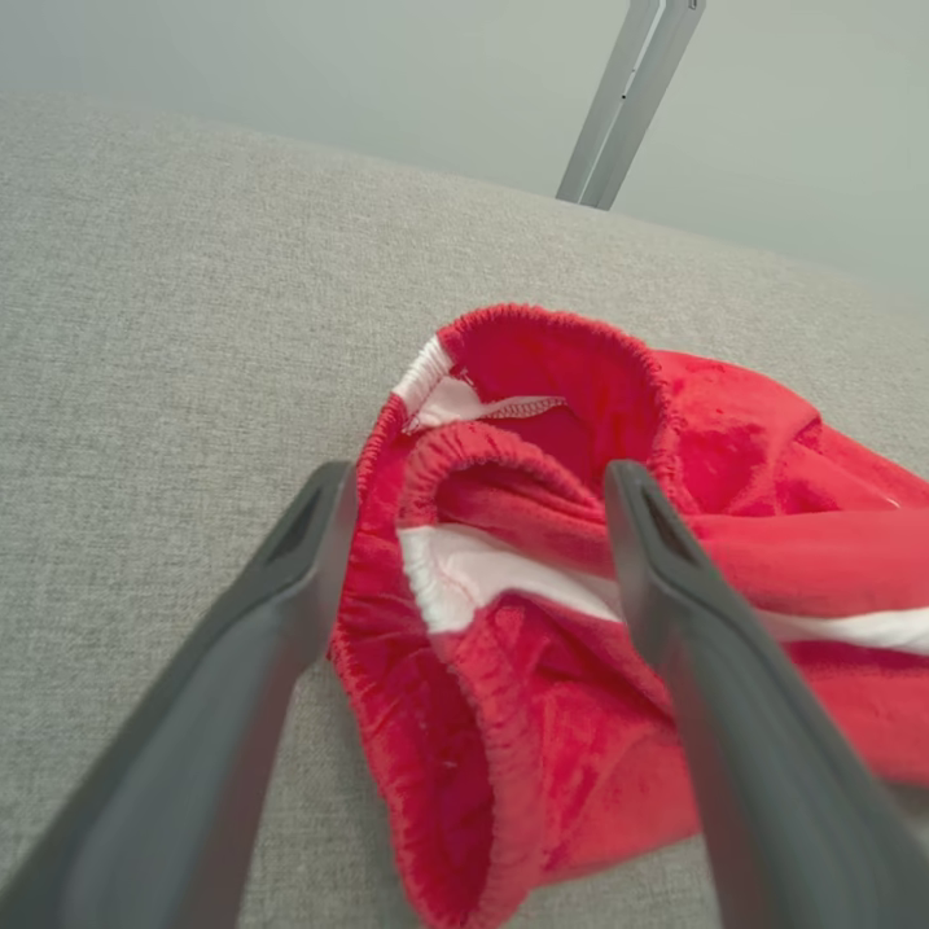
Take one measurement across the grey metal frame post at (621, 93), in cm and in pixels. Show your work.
Physical span ~ 7.1 cm
Endpoints: (598, 83), (655, 109)
Span in the image = sqrt((655 - 598)**2 + (109 - 83)**2) = 63 px
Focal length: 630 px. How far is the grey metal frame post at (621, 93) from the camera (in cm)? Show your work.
Depth = focal length * physical span / span in the image = 630 * 7.1 / 63 = 71.0 cm
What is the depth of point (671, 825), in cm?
14.2
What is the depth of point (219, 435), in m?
0.190
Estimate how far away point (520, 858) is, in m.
0.115
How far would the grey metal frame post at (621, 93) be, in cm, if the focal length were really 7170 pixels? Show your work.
Depth = focal length * physical span / span in the image = 7170 * 7.1 / 63 = 808.0 cm
